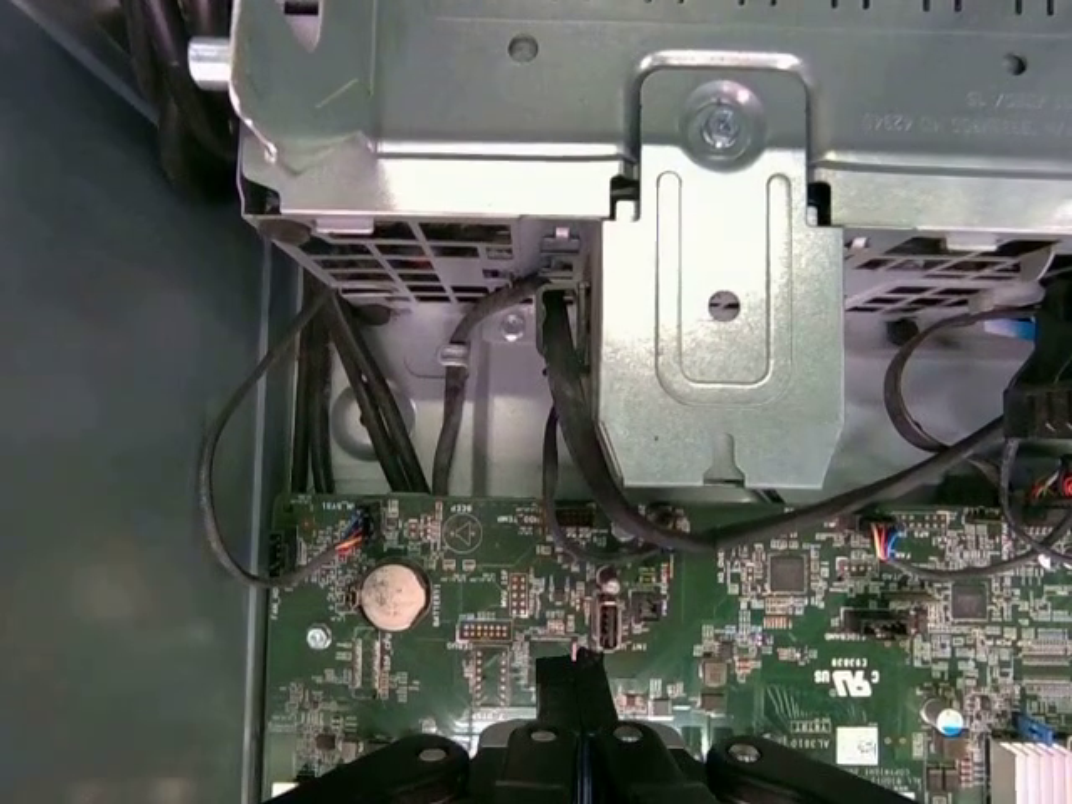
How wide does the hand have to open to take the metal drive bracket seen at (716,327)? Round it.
approx. 5 cm
